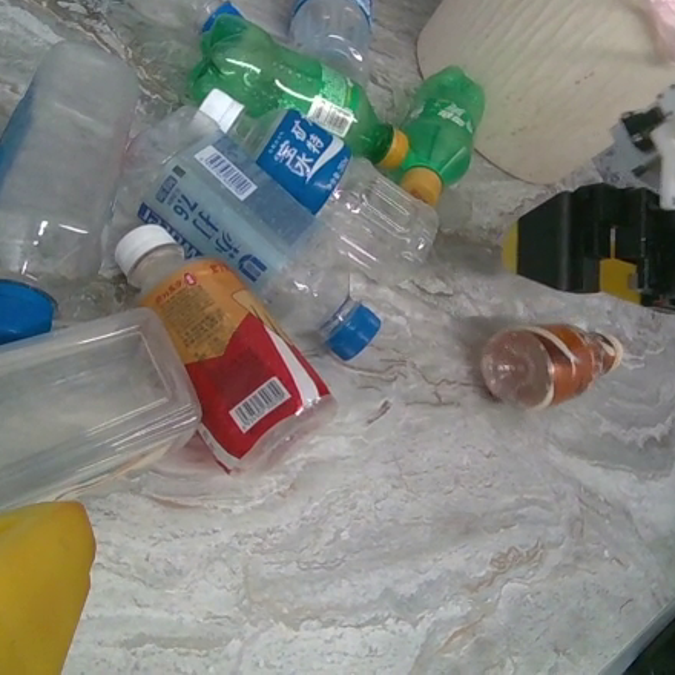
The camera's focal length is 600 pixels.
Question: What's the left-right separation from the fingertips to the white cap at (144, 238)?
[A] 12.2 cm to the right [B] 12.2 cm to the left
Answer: B

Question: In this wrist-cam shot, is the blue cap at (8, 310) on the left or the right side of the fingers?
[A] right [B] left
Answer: B

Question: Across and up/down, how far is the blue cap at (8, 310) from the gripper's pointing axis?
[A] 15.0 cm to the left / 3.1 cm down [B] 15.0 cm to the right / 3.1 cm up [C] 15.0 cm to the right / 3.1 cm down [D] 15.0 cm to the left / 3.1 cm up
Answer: A

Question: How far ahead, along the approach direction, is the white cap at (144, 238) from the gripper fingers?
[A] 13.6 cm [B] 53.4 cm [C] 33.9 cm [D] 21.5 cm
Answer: D

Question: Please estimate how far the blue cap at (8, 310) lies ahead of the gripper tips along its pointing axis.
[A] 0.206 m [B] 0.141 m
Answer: B

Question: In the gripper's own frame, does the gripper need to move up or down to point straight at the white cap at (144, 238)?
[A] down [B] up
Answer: A

